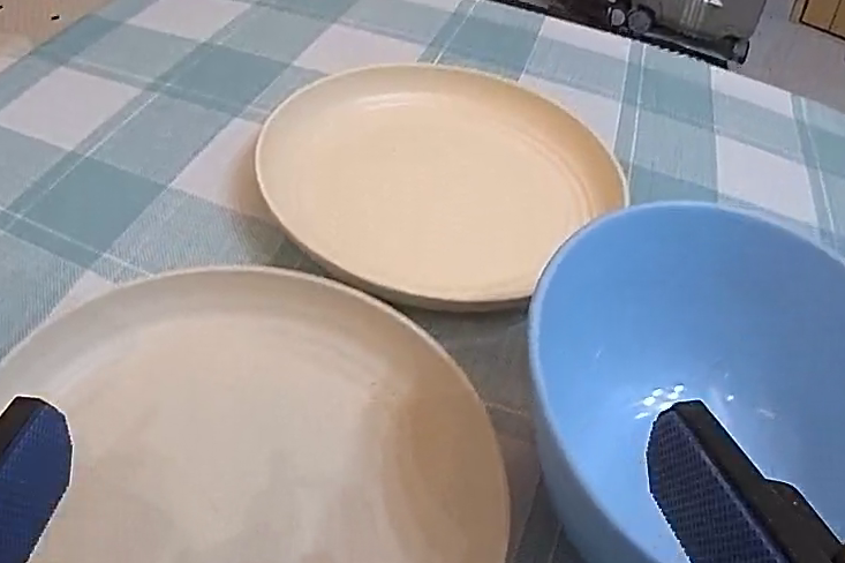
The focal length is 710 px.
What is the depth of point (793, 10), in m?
2.022
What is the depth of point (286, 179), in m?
0.401
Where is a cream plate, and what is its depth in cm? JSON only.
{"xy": [431, 185], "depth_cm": 41.6}
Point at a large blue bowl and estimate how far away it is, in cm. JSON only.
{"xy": [662, 305], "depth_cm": 28.0}
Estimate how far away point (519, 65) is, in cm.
54.3
